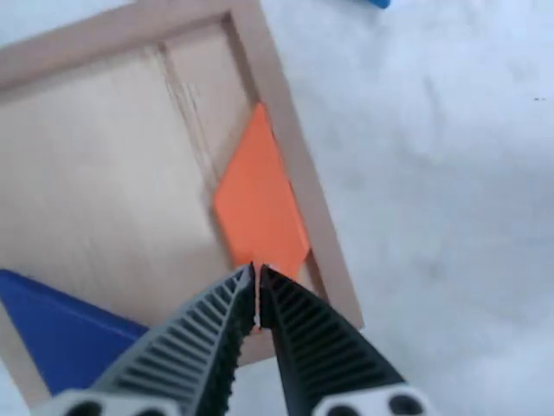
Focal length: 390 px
Operator: Find the distance between the tray at pixel (x=294, y=156) and the spot at (x=174, y=294).
Robot: around 5.9 cm
Operator: Distance of the tray at pixel (x=294, y=156) from camera < 5.8 cm? Write 1 for yes and 0 for no.
Robot: 0
Operator: please estimate depth for the spot at (x=431, y=176)
Robot: around 12.1 cm
Operator: What's the distance to the spot at (x=97, y=126) from the camera position?
Robot: around 11.6 cm
Operator: I'd like the distance from the camera to the spot at (x=294, y=145).
Robot: around 11.4 cm
Operator: camera to the spot at (x=446, y=46) distance pls
Robot: around 11.2 cm
Operator: Tell me the distance between the spot at (x=431, y=176) and the spot at (x=294, y=145).
Robot: around 4.4 cm
